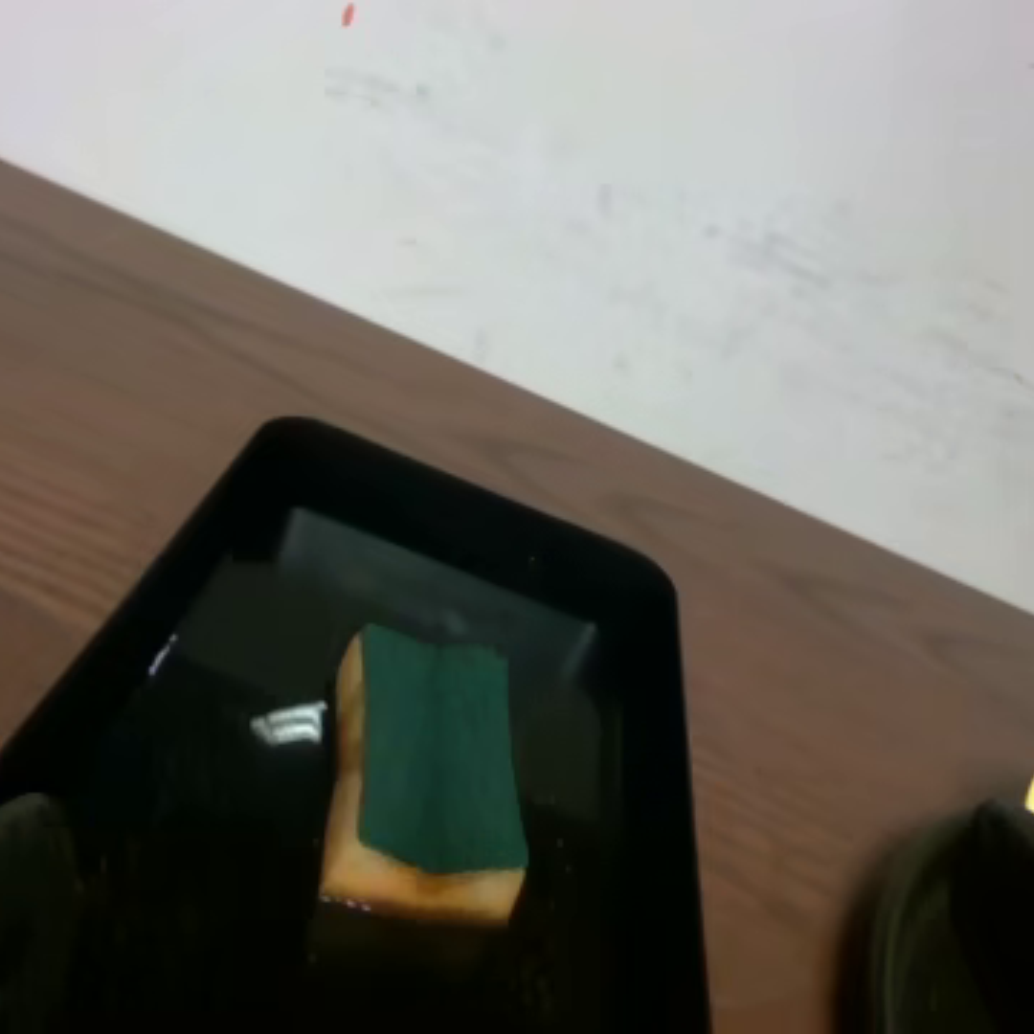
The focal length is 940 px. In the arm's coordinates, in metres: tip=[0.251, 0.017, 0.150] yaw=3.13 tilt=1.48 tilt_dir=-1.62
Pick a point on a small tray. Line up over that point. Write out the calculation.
Small tray: pixel (639, 716)
Spot straight below the gripper: below the image
Error right in the image: about 0.114 m
Error up in the image: about 0.208 m
Image right, in the arm's axes = (cos(yaw), sin(yaw)) = (cos(3.13), sin(3.13)) = (-1.000, 0.012)
Image up, in the arm's axes = (-sin(yaw), cos(yaw)) = (-0.012, -1.000)
Move = error right * image right + error up * image up = 0.114 * (-1.000, 0.012) + 0.208 * (-0.012, -1.000) = (-0.116, -0.207) m
New position = tip + move = (0.251, 0.017) + (-0.116, -0.207) = (0.135, -0.190) m
Distance to move = sqrt((-0.116)^2 + (-0.207)^2) = 0.237 m
Lined up before the move (within 0.02 m)? 0.237 >= 0.02, so no
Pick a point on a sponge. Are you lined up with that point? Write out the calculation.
Sponge: pixel (426, 762)
Spot straight below the gripper: below the image
Error right in the image: about 0.025 m
Error up in the image: about 0.135 m
Image right, in the arm's axes = (cos(yaw), sin(yaw)) = (cos(3.13), sin(3.13)) = (-1.000, 0.012)
Image up, in the arm's axes = (-sin(yaw), cos(yaw)) = (-0.012, -1.000)
Move = error right * image right + error up * image up = 0.025 * (-1.000, 0.012) + 0.135 * (-0.012, -1.000) = (-0.027, -0.135) m
New position = tip + move = (0.251, 0.017) + (-0.027, -0.135) = (0.224, -0.118) m
Distance to move = sqrt((-0.027)^2 + (-0.135)^2) = 0.138 m
Lined up (within 0.02 m)? 0.138 >= 0.02, so no
